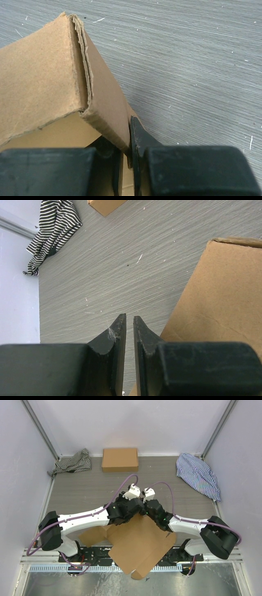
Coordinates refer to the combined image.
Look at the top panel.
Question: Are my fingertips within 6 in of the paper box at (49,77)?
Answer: Yes

